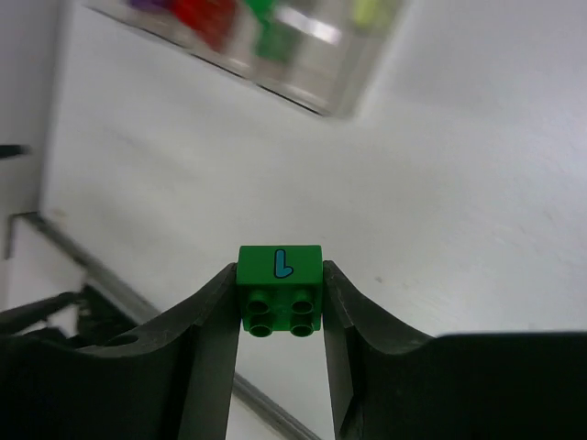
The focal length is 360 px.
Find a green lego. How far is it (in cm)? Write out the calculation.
Pixel: (278, 277)
Edge pixels: (279, 246), (279, 330)
Apparent span = 330 − 246 = 84 px
Actual span ≈ 3.2 cm
Distance = focal length × actual span ÷ apparent span = 360 × 3.2 ÷ 84 = 13.7 cm
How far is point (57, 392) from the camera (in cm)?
3.9
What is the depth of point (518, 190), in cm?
28.5
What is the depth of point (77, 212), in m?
0.557
